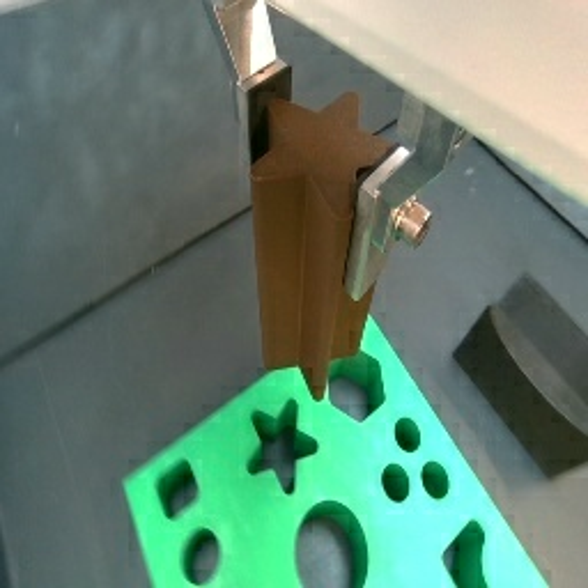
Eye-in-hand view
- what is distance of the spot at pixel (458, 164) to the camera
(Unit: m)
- around 0.510 m
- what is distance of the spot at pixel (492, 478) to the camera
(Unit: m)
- around 0.326 m
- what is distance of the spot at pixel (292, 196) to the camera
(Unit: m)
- around 0.129 m
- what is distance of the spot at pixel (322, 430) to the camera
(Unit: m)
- around 0.287 m
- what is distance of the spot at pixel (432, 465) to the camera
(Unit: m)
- around 0.284 m
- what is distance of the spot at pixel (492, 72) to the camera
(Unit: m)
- around 0.060 m
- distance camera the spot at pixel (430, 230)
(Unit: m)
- around 0.451 m
